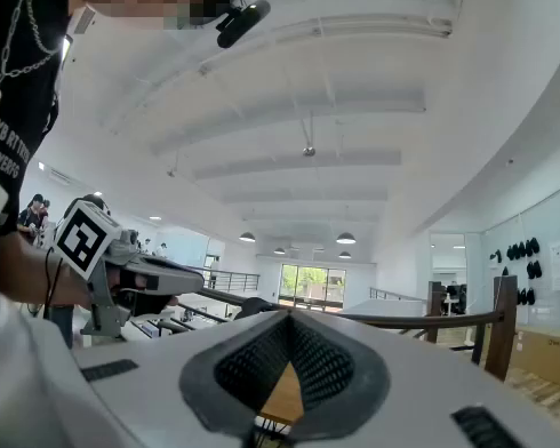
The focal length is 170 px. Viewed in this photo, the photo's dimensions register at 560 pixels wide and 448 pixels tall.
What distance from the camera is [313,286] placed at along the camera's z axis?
613.1 centimetres

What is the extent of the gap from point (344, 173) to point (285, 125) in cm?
185.2

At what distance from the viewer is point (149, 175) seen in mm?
4484

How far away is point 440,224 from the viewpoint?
2788 millimetres

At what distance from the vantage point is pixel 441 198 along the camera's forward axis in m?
1.573

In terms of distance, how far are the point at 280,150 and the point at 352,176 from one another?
184.4cm

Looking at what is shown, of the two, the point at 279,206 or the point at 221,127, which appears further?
the point at 279,206

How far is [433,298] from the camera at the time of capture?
1726 millimetres

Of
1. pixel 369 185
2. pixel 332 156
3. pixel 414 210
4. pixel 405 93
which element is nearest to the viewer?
pixel 405 93

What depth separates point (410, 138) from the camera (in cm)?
235.2

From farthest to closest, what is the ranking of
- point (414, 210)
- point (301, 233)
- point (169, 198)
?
point (301, 233), point (169, 198), point (414, 210)

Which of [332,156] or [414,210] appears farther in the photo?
[332,156]

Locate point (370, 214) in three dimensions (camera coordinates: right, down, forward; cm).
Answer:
(301.0, -31.8, 527.3)

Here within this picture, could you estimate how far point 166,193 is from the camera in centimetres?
511.9

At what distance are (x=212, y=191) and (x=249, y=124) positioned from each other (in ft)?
11.300

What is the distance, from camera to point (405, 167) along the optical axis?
2790 millimetres

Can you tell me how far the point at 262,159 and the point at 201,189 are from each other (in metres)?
2.813

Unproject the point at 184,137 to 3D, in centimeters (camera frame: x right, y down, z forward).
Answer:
(-207.4, -183.5, 326.3)

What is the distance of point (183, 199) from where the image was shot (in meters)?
5.362

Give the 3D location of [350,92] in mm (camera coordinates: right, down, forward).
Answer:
(954, -1852, 1938)

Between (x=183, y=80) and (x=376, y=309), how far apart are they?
13.790 feet

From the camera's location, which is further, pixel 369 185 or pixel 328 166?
pixel 369 185

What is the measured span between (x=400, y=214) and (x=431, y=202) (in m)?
1.483
